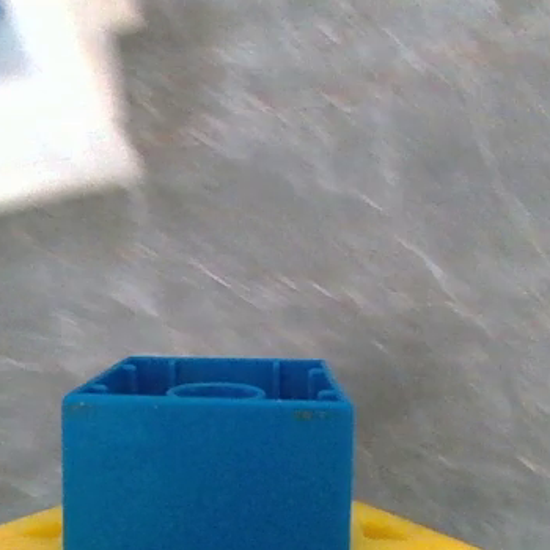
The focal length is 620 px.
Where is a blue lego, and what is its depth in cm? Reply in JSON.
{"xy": [206, 465], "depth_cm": 6.5}
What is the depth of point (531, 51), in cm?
15.2
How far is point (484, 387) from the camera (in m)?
0.147
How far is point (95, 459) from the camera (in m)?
0.066
